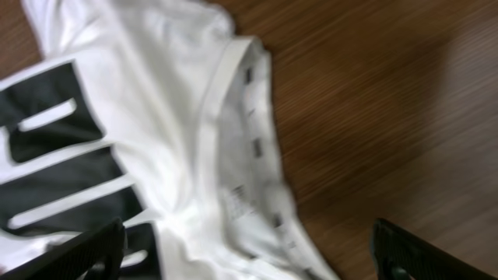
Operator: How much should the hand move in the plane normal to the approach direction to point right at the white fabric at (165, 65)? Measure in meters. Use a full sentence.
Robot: To line the gripper up with the white fabric at (165, 65) in its own frame, it should move 0.065 m to the left and 0.038 m up.
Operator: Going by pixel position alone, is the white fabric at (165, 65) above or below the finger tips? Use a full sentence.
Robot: In the picture, the white fabric at (165, 65) is above the finger tips.
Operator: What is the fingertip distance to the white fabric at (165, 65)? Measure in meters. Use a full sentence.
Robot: Distance from the claw tips to the white fabric at (165, 65) is estimated at 0.152 m.
